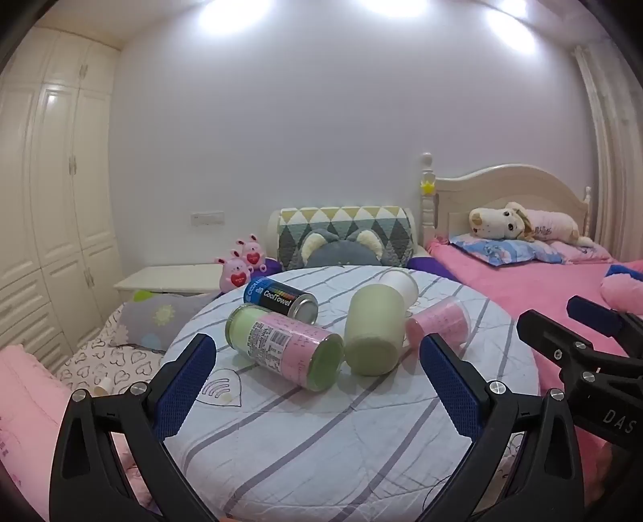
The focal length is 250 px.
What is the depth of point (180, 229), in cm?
142.2
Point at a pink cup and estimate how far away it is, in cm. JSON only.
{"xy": [438, 325], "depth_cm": 25.1}
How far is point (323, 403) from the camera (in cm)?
21.6
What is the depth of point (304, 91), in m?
1.11
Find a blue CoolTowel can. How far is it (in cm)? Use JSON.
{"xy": [281, 299], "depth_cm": 33.2}
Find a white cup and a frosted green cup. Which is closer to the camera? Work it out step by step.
White cup: pixel (400, 285), depth ≈ 33.6 cm
Frosted green cup: pixel (373, 333), depth ≈ 23.8 cm
Comparison: 23.8 < 33.6
Closer: frosted green cup
